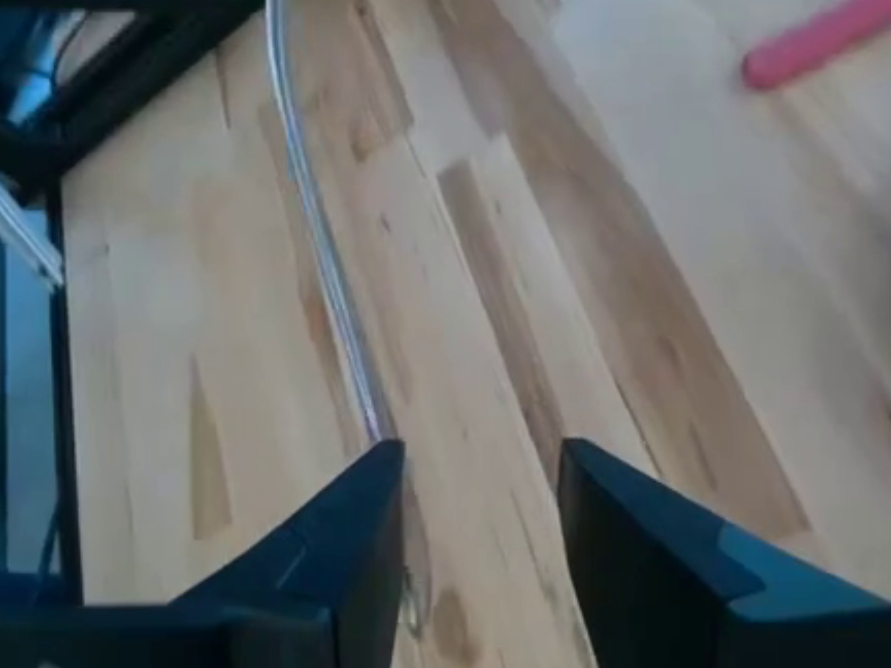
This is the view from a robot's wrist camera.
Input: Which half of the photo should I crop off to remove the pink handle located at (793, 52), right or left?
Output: right
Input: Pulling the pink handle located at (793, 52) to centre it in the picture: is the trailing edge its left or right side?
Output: right
